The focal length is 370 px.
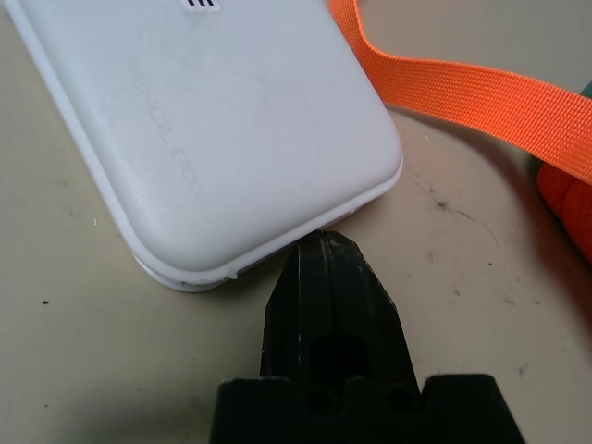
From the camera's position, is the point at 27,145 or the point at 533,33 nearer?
the point at 27,145

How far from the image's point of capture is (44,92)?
0.112 meters

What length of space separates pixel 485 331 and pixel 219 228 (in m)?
0.115

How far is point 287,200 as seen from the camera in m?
0.096

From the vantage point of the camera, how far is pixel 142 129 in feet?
0.292

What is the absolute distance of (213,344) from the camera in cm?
10.7

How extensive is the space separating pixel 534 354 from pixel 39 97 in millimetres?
203

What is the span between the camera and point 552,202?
162 mm

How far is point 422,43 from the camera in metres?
0.177

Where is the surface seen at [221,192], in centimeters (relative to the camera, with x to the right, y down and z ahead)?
(-1.7, -0.7, 9.0)

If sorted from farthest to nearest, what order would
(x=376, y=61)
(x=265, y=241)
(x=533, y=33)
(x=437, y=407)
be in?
(x=533, y=33) → (x=376, y=61) → (x=265, y=241) → (x=437, y=407)

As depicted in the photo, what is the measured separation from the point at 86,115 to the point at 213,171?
3.4cm

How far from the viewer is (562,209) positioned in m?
0.159

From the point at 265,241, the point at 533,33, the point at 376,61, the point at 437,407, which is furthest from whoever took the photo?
the point at 533,33

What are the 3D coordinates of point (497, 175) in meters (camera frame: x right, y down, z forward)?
(0.097, -0.022, 0.166)

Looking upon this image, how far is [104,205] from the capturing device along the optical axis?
109 millimetres

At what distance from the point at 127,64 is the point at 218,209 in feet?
0.148

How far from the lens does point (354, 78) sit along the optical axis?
0.385ft

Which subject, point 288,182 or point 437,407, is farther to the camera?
point 288,182

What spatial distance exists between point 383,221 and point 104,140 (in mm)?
98

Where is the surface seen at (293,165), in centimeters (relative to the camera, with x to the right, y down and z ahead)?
(0.1, -1.5, 10.0)

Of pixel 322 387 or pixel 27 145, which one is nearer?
pixel 322 387

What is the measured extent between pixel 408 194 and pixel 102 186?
11.0 centimetres
